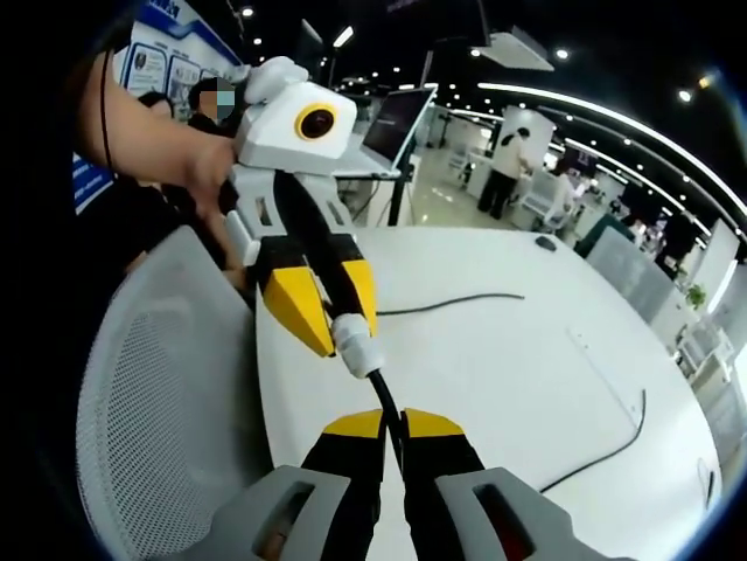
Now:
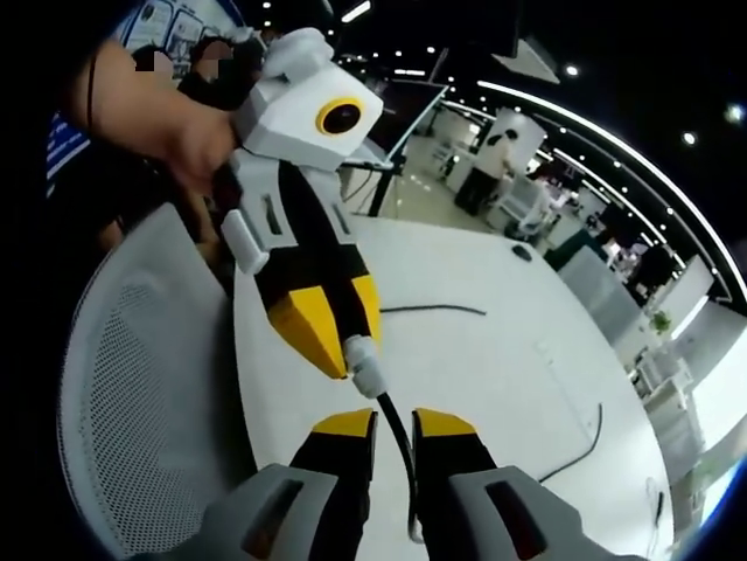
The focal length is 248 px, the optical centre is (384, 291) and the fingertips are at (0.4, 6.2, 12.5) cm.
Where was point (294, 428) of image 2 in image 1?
[312, 435]
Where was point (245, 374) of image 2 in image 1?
[267, 386]
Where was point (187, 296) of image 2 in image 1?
[210, 311]
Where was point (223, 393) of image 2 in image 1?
[249, 409]
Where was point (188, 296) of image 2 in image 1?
[211, 311]
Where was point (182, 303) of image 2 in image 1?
[206, 318]
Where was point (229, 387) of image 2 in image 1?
[253, 399]
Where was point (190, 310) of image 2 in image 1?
[215, 325]
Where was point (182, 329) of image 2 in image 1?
[207, 341]
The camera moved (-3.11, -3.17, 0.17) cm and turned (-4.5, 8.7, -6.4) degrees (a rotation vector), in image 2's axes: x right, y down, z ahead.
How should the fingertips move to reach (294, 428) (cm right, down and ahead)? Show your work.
Match in image 1: (312, 435)
Lens distortion: too large to triangulate
Estimated depth ≈ 23.0 cm
Right of the camera ≈ -9.9 cm
Down from the camera ≈ 15.1 cm
From the fingertips = (right, down, depth) − fingertips = (-9.9, 15.1, 23.0) − (0.4, 6.2, 12.5) = (-10.3, 8.9, 10.5) cm
Between the fingers? no
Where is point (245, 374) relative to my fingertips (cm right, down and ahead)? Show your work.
Match in image 1: (267, 386)
Lens distortion: too large to triangulate
Estimated depth ≈ 25.0 cm
Right of the camera ≈ -16.6 cm
Down from the camera ≈ 10.0 cm
From the fingertips = (right, down, depth) − fingertips = (-16.6, 10.0, 25.0) − (0.4, 6.2, 12.5) = (-17.0, 3.8, 12.5) cm
Between the fingers? no
